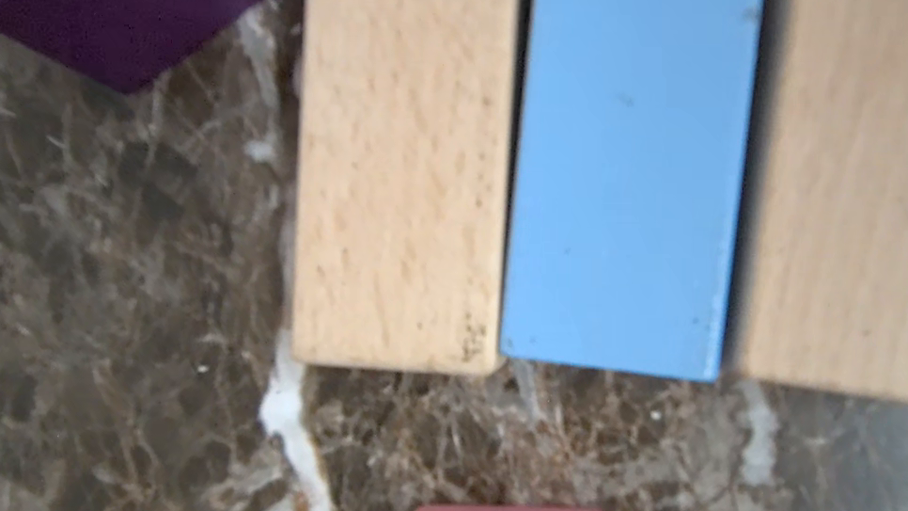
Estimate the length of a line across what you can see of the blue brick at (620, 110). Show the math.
Real size ≈ 2.8 cm
Edges: (524, 100), (749, 124)
Size in the image = √((749 − 524)² + (124 − 100)²) = 226 px
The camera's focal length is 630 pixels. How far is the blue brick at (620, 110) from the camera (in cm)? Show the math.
Distance from the camera = focal length × real size ÷ size in the image = 630 × 2.8 ÷ 226 = 7.8 cm
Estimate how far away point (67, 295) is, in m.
0.11
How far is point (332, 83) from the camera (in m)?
0.09
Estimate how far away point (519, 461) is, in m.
0.10
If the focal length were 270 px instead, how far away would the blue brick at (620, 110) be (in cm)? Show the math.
Distance from the camera = focal length × real size ÷ size in the image = 270 × 2.8 ÷ 226 = 3.3 cm
